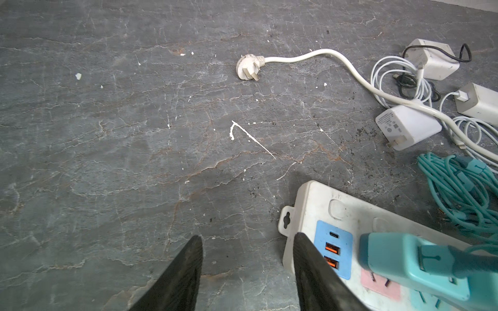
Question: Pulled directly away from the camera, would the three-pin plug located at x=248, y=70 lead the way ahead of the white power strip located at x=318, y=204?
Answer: yes

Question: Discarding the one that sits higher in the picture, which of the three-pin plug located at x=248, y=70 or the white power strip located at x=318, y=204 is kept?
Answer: the white power strip

